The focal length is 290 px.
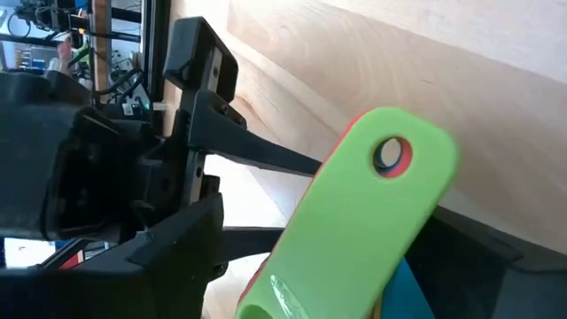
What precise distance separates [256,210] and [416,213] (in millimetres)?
192

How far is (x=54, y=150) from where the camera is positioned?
0.097m

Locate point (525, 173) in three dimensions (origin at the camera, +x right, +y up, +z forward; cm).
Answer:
(8.1, -0.5, 9.4)

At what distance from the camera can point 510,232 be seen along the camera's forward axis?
99 millimetres

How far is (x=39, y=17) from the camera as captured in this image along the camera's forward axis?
132.2cm

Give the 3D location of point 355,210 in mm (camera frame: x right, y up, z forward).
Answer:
(18, -13, 71)

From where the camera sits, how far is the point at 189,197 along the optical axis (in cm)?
15.2

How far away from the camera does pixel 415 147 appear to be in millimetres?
67

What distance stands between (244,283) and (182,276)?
0.752ft

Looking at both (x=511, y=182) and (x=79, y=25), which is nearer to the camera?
(x=511, y=182)

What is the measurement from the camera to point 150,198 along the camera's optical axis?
0.134 metres

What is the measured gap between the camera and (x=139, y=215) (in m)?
0.136

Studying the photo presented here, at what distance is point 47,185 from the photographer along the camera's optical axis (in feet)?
0.309

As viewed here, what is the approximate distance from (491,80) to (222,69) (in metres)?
0.140

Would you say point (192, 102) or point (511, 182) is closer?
point (511, 182)

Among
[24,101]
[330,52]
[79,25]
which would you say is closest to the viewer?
[24,101]

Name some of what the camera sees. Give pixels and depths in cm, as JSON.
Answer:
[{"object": "handles", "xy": [363, 213], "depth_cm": 7.0}]

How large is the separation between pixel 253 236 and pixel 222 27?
0.718 feet
